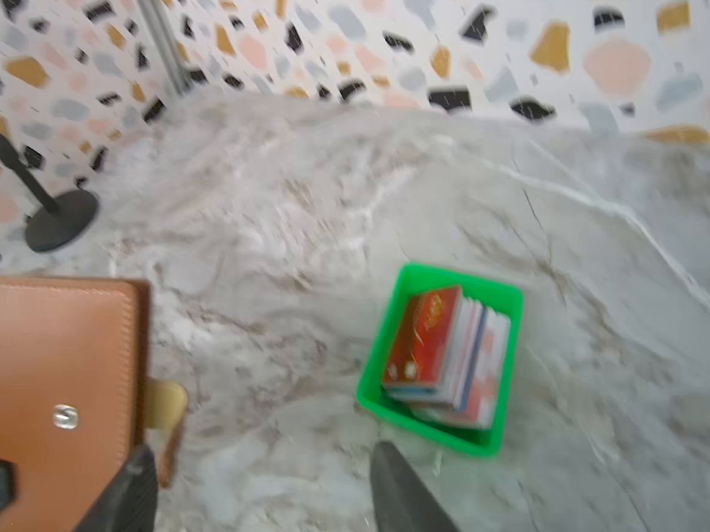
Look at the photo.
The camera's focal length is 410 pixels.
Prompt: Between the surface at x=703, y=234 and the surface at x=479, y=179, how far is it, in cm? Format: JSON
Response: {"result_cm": 18.5}

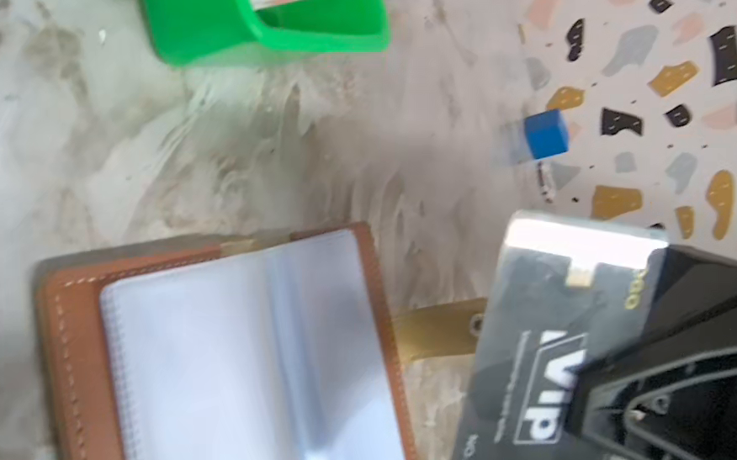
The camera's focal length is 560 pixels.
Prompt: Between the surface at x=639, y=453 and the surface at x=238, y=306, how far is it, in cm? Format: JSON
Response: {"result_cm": 11.7}

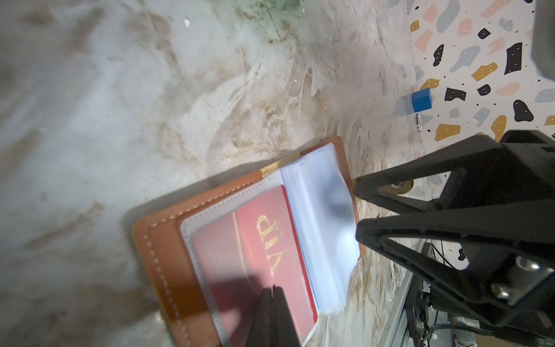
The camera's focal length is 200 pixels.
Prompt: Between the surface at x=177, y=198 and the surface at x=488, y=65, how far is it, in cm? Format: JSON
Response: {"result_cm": 71.2}

